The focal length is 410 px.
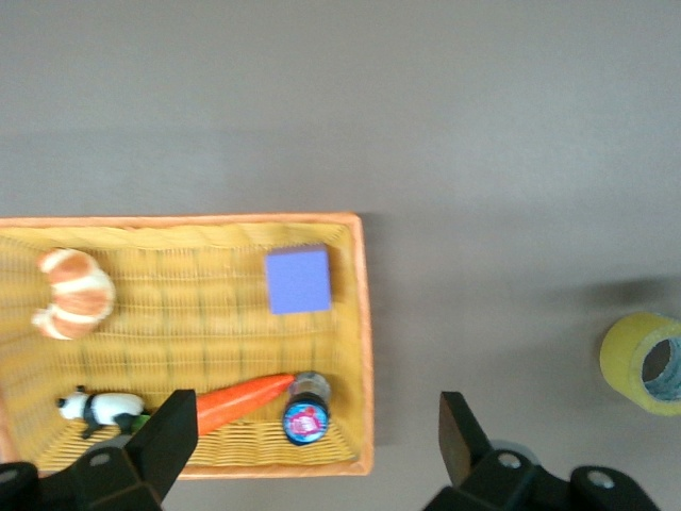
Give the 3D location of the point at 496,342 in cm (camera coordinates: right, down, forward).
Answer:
(18.7, 10.1, 50.3)

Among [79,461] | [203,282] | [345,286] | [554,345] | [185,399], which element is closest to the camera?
[79,461]

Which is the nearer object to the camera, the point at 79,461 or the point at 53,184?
the point at 79,461

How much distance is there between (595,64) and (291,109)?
348 millimetres

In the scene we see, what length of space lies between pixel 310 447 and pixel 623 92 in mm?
542

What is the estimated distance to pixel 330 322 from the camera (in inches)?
18.77

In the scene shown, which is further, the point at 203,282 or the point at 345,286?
the point at 203,282

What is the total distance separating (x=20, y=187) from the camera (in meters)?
0.457

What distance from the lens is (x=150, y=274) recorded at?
0.470 meters

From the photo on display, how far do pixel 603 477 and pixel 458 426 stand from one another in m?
0.039

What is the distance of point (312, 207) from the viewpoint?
0.472m

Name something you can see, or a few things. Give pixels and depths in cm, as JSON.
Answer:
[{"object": "carrot", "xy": [243, 400], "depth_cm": 46.9}, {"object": "small panda", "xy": [101, 408], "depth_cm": 45.7}]

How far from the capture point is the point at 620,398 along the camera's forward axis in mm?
521

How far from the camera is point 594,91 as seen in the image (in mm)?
467

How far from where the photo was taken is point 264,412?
49.4 centimetres

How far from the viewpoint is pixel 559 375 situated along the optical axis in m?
0.513

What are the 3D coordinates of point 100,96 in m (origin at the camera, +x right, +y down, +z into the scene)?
(-0.266, -0.179, 0.447)

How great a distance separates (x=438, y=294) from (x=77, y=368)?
17.22 inches
